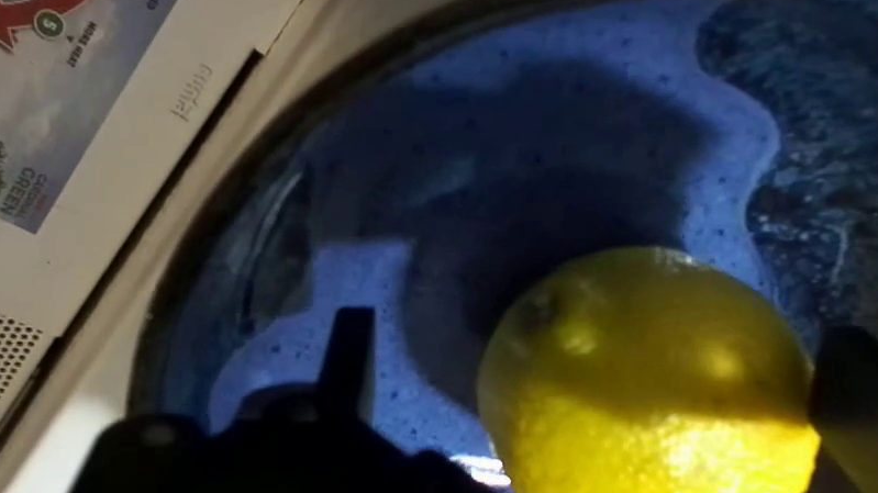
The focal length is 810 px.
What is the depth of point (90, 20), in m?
0.31
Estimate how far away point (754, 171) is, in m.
0.18
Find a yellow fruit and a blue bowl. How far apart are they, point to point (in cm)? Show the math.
Yellow fruit: at (646, 363), depth ≈ 15.3 cm
Blue bowl: at (740, 108), depth ≈ 16.9 cm
Difference across the image ≈ 5.6 cm
Depth difference = 16.9 − 15.3 = 1.6 cm
Total distance = √(difference across the image² + depth difference²) = √(5.6² + 1.6²) = 5.8 cm
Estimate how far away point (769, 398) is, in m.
0.15
